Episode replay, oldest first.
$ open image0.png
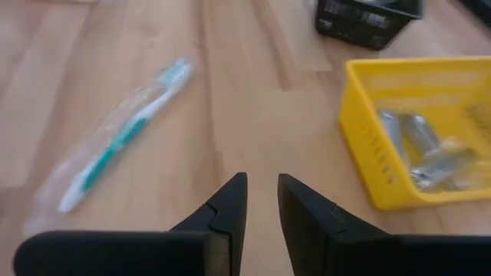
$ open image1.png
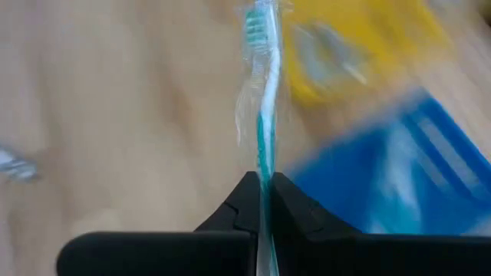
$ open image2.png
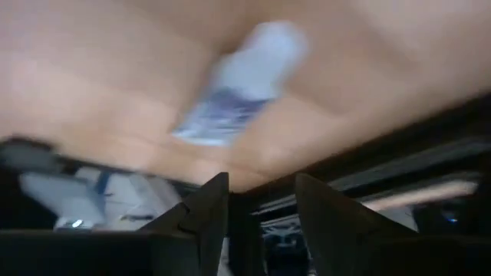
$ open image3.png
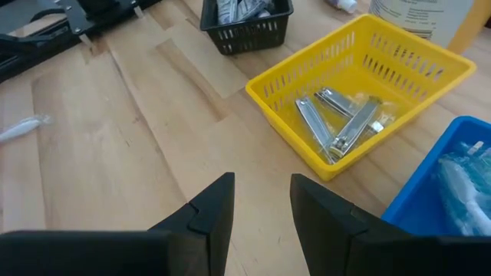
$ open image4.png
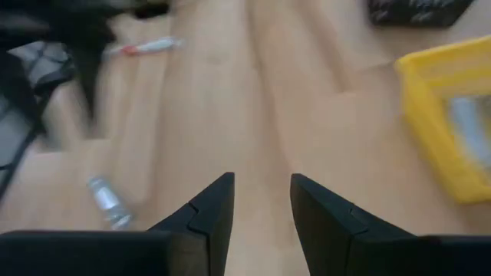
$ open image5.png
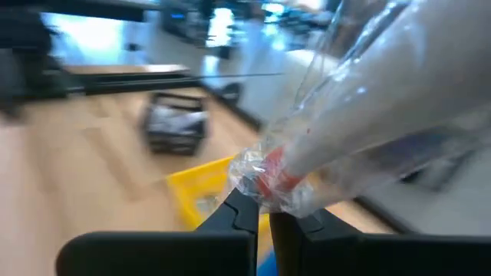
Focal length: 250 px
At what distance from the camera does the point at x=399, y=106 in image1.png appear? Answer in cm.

Around 27 centimeters

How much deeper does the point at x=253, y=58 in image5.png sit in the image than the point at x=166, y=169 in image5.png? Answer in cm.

Around 330 centimeters

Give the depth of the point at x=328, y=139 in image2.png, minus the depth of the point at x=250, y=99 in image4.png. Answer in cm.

-12 centimeters

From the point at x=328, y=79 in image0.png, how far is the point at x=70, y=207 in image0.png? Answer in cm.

Around 25 centimeters

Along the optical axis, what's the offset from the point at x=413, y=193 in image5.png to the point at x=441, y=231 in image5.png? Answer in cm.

Around -33 centimeters

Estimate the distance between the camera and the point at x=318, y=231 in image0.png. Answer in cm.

Around 6 centimeters

